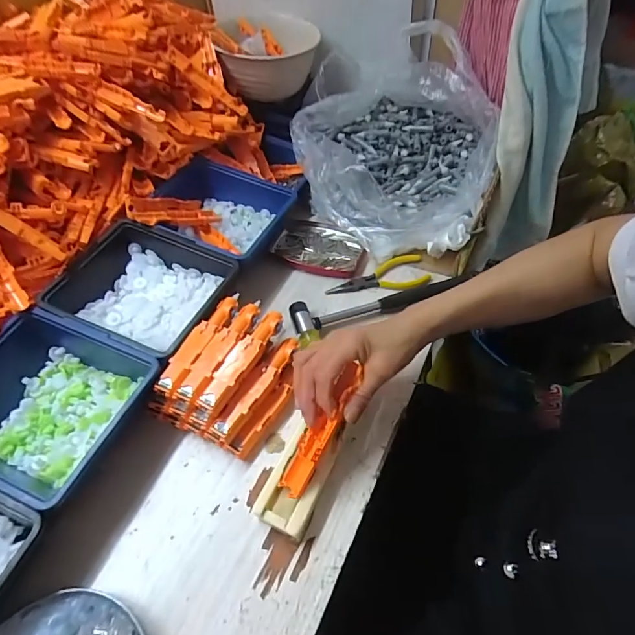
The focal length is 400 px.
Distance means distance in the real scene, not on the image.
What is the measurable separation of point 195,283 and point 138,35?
0.971 ft

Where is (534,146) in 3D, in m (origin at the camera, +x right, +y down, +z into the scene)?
(0.262, -0.207, 0.488)

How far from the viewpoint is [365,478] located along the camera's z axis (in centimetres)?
36.3

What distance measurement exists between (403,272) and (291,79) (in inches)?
13.54

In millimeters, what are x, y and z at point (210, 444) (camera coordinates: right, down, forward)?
(-103, 122, 388)

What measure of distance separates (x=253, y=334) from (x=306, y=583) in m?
0.217

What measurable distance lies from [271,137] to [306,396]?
459 mm

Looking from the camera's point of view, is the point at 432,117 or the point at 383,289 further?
the point at 432,117

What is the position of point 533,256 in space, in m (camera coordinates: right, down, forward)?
(0.201, -0.056, 0.375)

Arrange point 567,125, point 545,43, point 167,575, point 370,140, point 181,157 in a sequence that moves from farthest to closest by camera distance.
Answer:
1. point 370,140
2. point 181,157
3. point 567,125
4. point 545,43
5. point 167,575

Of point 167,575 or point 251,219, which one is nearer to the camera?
point 167,575

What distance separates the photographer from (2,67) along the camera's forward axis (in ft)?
1.497

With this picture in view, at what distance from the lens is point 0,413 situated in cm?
39.3

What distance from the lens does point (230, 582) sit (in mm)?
320

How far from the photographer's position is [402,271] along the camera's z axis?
20.32 inches

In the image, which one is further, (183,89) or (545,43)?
(183,89)

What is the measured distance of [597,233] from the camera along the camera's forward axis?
35.8 cm

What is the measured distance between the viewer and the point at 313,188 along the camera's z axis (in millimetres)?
559

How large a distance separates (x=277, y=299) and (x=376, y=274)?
13.2 centimetres

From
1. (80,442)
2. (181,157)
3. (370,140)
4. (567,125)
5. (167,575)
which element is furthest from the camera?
(370,140)

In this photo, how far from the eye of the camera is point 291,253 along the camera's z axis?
1.790 ft

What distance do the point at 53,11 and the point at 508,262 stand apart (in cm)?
60.0

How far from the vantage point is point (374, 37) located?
2.204 feet
